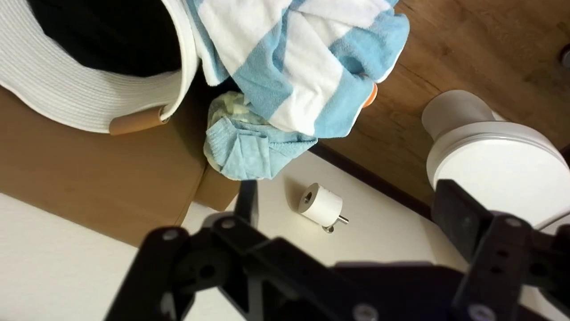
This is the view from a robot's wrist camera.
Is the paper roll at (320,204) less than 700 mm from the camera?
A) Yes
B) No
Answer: B)
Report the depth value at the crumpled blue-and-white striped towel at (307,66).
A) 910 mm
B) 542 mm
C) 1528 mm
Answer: B)
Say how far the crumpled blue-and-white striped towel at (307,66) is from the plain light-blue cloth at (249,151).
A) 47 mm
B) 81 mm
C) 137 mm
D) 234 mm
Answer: D)
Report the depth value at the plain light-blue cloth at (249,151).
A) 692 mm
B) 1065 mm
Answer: A)
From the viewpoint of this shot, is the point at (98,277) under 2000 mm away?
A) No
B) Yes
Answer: B)
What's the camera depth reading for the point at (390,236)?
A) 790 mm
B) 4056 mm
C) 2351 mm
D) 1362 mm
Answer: D)
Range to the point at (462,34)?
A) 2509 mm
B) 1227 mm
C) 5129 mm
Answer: B)
